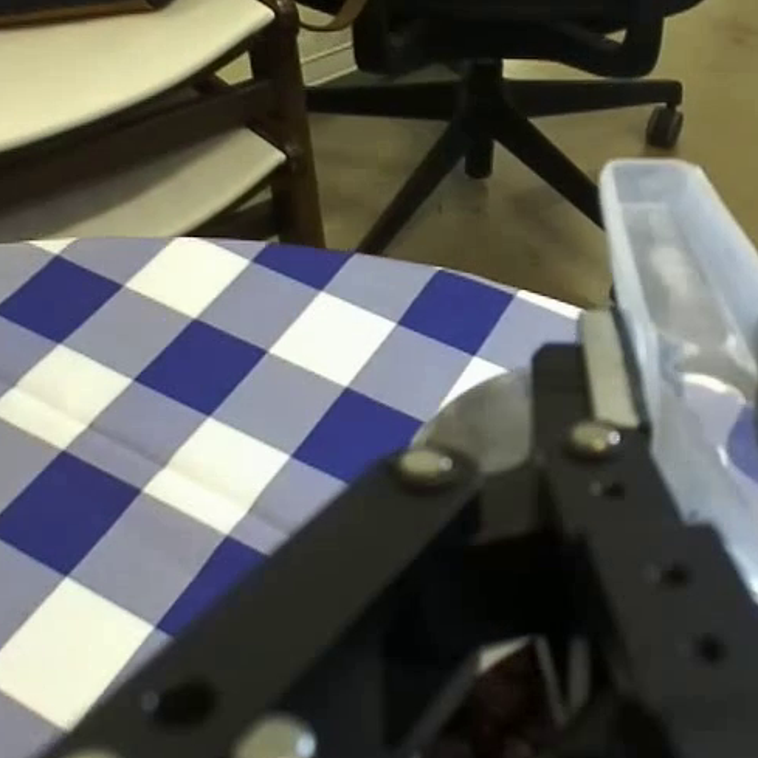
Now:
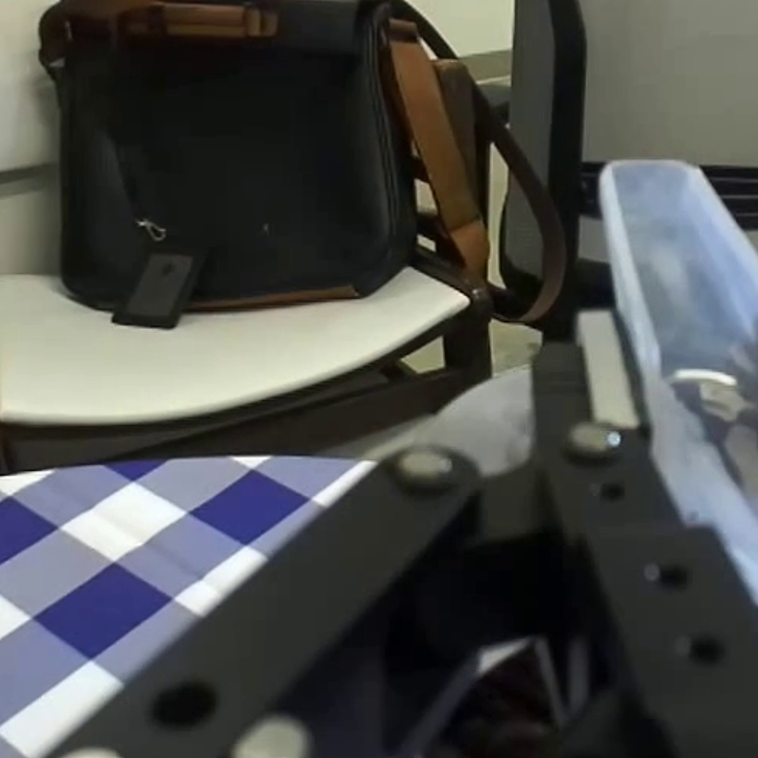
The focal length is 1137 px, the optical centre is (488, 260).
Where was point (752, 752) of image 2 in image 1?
on the gripper
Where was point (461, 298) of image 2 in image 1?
[265, 11]
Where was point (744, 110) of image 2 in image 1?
out of view
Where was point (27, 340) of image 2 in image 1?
out of view
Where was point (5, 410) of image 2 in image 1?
out of view
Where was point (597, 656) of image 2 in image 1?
on the gripper
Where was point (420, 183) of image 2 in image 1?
out of view
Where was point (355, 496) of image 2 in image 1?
on the gripper
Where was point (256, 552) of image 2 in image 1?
[78, 349]
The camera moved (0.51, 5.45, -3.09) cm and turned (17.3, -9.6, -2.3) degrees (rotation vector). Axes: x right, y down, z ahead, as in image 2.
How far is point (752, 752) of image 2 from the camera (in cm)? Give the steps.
In image 1: it moves with the camera, so can't triangulate
Estimated depth ~ 7.6 cm
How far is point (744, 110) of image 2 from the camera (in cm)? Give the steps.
In image 1: out of view, so can't triangulate
Estimated depth ~ 139.3 cm
